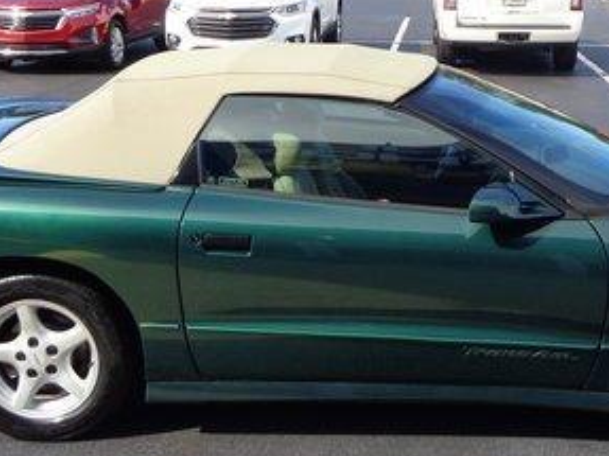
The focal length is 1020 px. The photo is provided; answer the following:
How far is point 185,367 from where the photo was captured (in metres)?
3.68

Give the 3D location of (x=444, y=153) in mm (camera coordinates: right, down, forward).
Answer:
(496, -263, 3588)

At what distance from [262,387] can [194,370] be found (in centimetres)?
24

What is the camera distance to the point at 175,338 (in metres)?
3.64

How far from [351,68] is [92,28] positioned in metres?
10.2

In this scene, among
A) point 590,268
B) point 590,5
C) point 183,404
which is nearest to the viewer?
point 590,268

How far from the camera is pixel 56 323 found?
384 centimetres

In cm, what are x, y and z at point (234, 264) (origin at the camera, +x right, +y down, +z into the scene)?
(-23, 12, 353)

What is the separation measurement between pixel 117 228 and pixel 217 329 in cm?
48

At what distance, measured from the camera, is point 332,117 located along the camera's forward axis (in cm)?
369

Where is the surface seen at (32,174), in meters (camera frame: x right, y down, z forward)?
(-0.96, -0.19, 3.75)

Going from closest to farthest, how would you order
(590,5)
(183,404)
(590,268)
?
(590,268) → (183,404) → (590,5)

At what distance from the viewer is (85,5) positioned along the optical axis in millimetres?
13449

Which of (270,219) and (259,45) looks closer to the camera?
(270,219)

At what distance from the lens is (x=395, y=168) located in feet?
11.8

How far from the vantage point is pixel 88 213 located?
11.8 feet

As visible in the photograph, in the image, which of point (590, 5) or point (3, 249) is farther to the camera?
point (590, 5)

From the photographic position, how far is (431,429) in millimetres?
3810

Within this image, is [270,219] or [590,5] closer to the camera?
[270,219]

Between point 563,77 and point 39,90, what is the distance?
667 cm

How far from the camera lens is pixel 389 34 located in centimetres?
1868

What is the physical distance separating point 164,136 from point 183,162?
136mm

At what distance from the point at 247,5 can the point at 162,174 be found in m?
9.19
